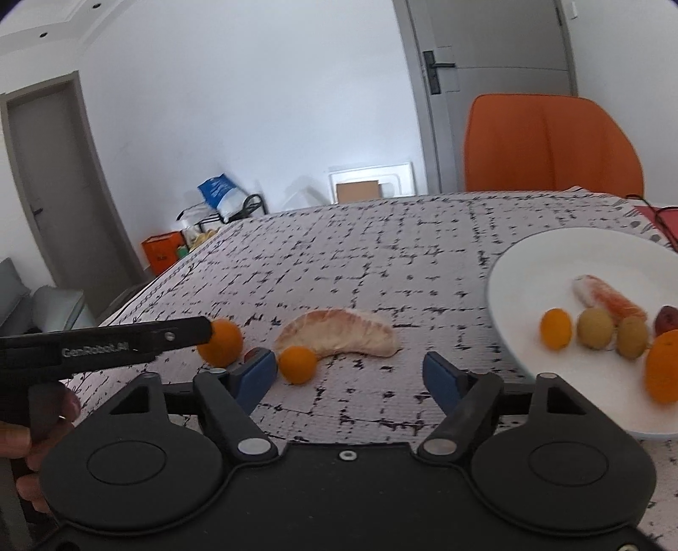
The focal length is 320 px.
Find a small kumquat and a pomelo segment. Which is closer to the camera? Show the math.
Small kumquat: pixel (298, 365), depth ≈ 19.3 cm
Pomelo segment: pixel (339, 333), depth ≈ 21.7 cm
Compare the depths: 19.3 < 21.7
Answer: small kumquat
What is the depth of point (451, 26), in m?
1.093
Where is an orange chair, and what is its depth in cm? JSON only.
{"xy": [551, 144], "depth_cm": 57.2}
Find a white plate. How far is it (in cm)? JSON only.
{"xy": [526, 271], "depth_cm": 20.6}
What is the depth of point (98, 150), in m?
1.927
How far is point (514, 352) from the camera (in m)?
0.135
